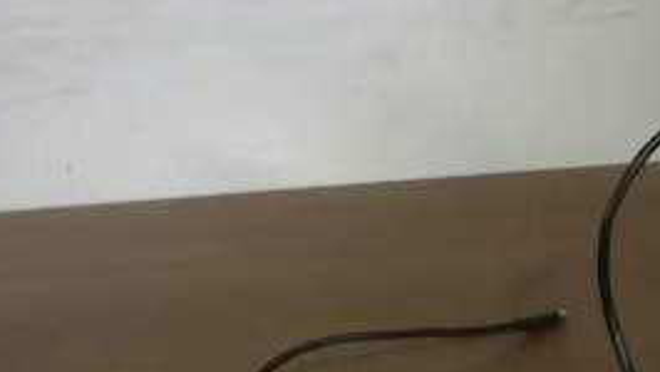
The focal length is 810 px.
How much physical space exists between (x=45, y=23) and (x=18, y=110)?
0.08 metres

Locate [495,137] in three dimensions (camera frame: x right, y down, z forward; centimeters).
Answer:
(12.6, -3.7, 60.8)

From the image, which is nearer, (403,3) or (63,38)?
(403,3)

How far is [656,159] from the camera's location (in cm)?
59.0

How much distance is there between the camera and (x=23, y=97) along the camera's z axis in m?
0.67

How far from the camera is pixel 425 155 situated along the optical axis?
2.050 ft

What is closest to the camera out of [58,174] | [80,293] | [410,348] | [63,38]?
[410,348]

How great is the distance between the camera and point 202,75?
63.5 cm

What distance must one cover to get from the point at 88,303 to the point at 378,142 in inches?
9.25

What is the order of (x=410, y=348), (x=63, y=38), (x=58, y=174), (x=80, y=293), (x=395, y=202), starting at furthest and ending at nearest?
(x=58, y=174), (x=63, y=38), (x=395, y=202), (x=80, y=293), (x=410, y=348)

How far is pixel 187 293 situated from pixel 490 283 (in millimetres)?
194

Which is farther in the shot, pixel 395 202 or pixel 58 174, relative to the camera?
pixel 58 174

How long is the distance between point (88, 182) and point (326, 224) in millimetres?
215

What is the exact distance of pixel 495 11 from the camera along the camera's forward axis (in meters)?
0.57

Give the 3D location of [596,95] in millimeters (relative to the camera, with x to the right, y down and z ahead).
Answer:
(197, -68, 578)

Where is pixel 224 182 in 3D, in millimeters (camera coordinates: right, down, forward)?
(-79, -1, 668)

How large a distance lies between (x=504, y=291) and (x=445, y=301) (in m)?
0.04

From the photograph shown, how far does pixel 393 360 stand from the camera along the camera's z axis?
0.42 metres

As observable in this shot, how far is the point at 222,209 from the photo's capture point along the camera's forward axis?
0.65 meters

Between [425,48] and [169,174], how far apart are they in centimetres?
23.0

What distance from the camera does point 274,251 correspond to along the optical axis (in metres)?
0.56

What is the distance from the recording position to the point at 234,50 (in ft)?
2.04

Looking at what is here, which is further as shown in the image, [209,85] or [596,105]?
[209,85]
